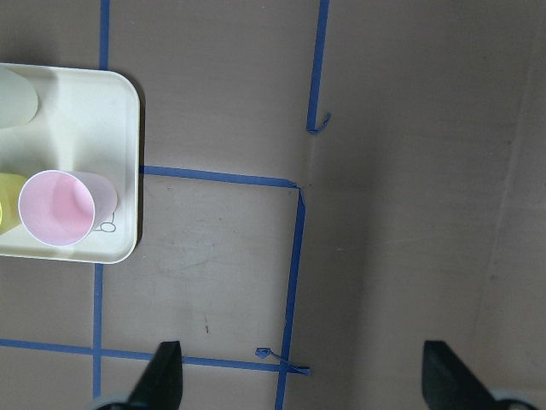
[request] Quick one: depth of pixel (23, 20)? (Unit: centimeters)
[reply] 43.6 centimeters
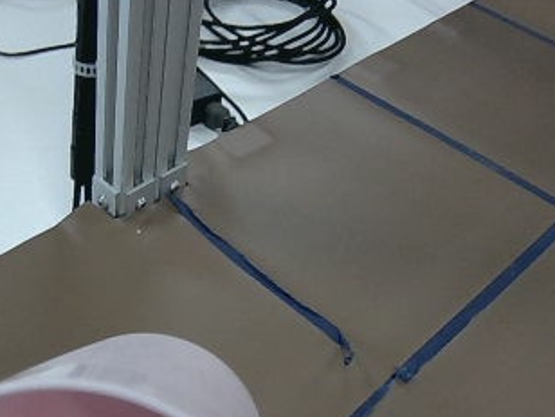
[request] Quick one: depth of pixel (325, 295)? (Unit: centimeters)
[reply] 55.7 centimeters
